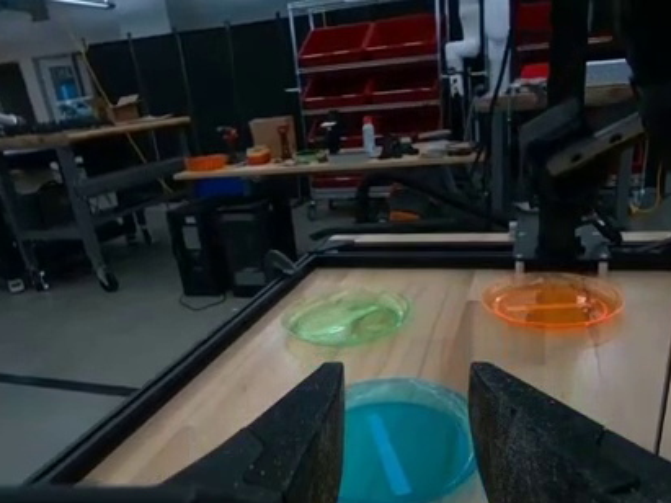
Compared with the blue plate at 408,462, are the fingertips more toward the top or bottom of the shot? Top.
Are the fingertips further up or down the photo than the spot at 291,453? Up.
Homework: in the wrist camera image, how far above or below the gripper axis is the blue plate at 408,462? Down by 7.6 inches.
